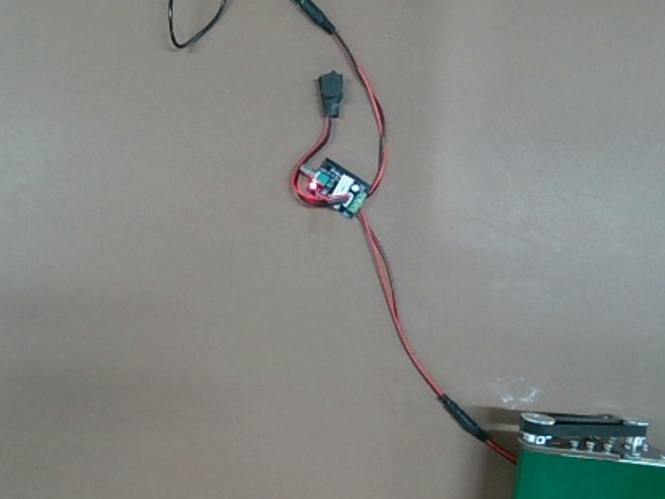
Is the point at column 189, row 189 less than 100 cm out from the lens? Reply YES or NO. YES
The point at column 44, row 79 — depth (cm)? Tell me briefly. Looks like 55.9 cm.
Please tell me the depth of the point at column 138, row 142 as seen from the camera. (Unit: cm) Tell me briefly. It's about 56.7 cm away.
